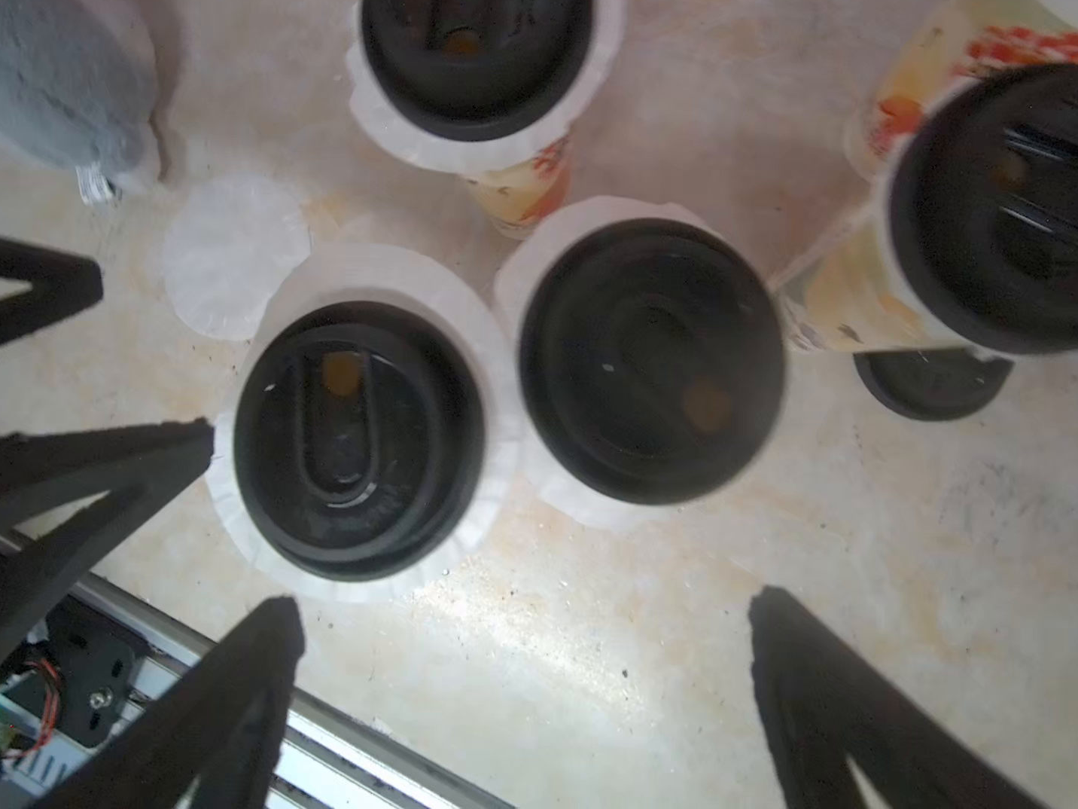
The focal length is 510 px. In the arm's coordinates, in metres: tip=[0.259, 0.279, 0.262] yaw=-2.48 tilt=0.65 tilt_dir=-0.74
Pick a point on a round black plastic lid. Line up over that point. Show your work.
Round black plastic lid: at (360, 411)
Going straight down, the gripper lands at: (567, 502)
Error right in the image ≈ -0.062 m
Error up in the image ≈ 0.043 m
Image right, in the arm's axes = (cos(yaw), sin(yaw)) = (cos(-2.48), sin(-2.48)) = (-0.789, -0.614)
Image up, in the arm's axes = (-sin(yaw), cos(yaw)) = (0.614, -0.789)
Move = error right * image right + error up * image up = -0.062 * (-0.789, -0.614) + 0.043 * (0.614, -0.789) = (0.075, 0.004) m
New position = tip + move = (0.259, 0.279) + (0.075, 0.004) = (0.334, 0.283) m
Distance to move = sqrt(0.075^2 + 0.004^2) = 0.075 m
Lined up before moving (within 0.02 m)? 0.075 >= 0.02, so no
